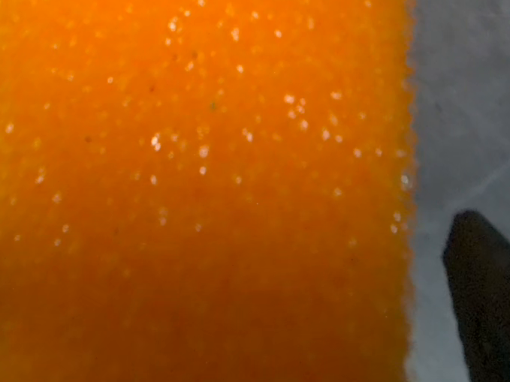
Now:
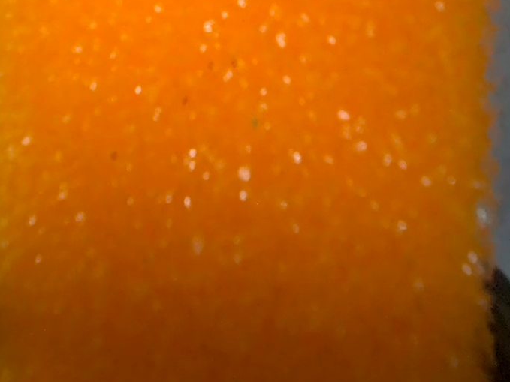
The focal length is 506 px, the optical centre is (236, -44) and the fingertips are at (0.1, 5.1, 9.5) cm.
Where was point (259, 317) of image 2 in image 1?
[217, 279]
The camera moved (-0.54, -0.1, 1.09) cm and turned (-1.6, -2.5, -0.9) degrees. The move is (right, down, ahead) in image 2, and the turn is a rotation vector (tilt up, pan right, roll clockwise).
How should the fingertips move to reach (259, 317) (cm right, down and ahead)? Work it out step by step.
Same point in image 1: (217, 279)
Lens distortion: small
Without the rotation = (217, 279) rotated by (1.6, 2.5, 0.9) degrees = (234, 259)
Shift in y = 259 - 317 = -58 px
Pixels from centre = 259 - (-44) = 303 px
Depth = (focal length * move down - pixels from centre * move ahead) / shift = (506 * (-0.1) - 303 * 1.09) / (-58) = (-50.6 - 330.27) / (-58) = -380.87 / (-58) = 6.6 cm
Right of the camera ~ 0.3 cm
Down from the camera ~ 4.4 cm
Offset = (right, down, depth) - fingertips = (0.3, 4.4, 6.6) - (0.1, 5.1, 9.5) = (0.2, -0.7, -2.9) cm
Is that point where the fingertips would close? no
